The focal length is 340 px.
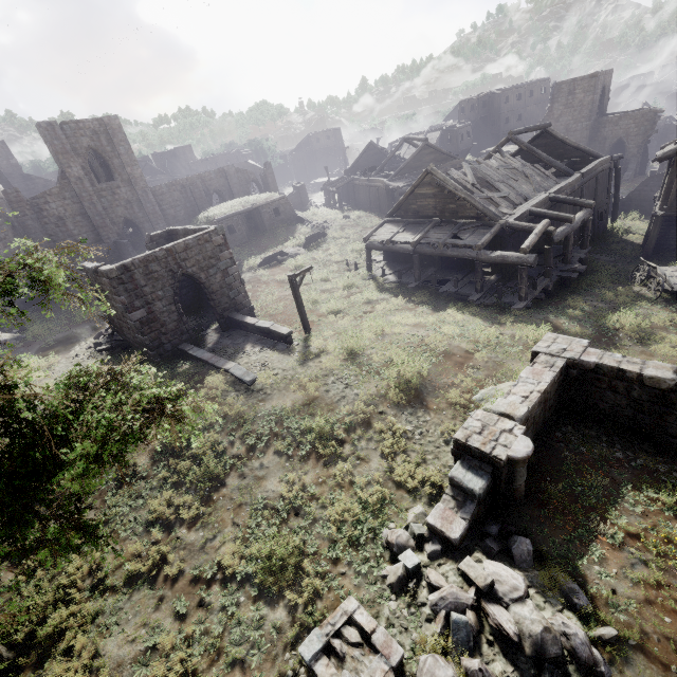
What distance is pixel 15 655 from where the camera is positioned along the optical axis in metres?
7.02

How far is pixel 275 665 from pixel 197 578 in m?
2.75

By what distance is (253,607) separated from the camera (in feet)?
24.0

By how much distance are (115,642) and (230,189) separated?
133ft

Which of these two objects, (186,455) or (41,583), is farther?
(186,455)

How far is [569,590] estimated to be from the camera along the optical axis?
6.95 m

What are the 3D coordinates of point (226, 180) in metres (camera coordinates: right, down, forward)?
(-12.70, -18.00, 38.53)

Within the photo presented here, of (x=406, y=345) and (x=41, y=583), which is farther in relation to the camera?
(x=406, y=345)

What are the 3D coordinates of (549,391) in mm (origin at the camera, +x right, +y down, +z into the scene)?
(6230, 1577, 9992)

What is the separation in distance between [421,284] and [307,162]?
70.5m

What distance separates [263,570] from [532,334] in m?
13.4

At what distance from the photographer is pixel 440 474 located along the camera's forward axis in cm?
976

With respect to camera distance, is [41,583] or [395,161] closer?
[41,583]

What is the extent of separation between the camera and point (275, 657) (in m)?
6.57

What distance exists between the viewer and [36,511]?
177 inches

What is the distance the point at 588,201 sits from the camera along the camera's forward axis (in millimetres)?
19062

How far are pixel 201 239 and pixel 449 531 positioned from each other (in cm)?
1623

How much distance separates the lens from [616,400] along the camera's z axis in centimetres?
1016

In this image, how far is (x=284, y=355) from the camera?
15.4 metres

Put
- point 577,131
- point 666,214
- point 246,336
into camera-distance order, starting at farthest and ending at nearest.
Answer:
point 577,131 > point 666,214 > point 246,336

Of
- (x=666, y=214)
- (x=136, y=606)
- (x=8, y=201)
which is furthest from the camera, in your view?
(x=8, y=201)

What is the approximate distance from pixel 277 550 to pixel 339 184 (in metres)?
41.0

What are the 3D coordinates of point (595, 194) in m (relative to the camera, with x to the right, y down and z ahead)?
(18.55, -10.44, 24.48)
